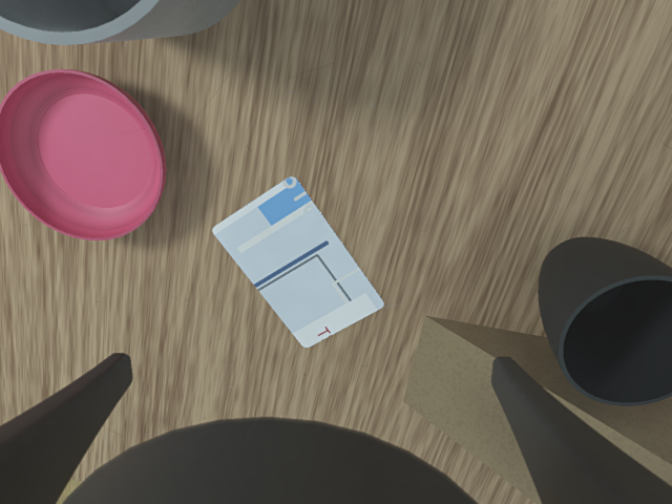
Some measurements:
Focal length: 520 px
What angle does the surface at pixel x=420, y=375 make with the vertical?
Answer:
47°
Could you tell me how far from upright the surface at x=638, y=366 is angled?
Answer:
4°
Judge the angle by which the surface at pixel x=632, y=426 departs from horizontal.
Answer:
90°
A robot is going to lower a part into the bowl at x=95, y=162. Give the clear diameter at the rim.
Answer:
3 in
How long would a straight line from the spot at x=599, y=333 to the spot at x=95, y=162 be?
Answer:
10 in
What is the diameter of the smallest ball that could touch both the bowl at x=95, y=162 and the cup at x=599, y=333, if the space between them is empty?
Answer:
7 in
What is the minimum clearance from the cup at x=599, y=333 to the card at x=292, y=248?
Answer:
3 in
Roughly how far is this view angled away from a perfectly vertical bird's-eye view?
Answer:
24°
